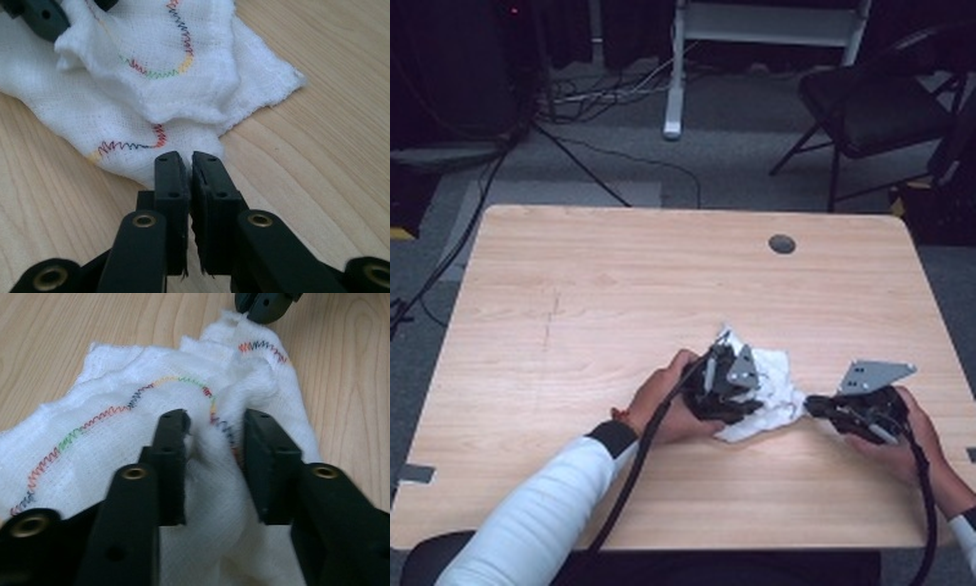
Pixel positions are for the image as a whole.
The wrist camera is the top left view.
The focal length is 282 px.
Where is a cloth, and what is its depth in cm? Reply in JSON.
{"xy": [160, 45], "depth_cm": 11.7}
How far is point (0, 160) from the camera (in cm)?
12.8
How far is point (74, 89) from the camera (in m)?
0.098
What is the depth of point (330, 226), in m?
0.126
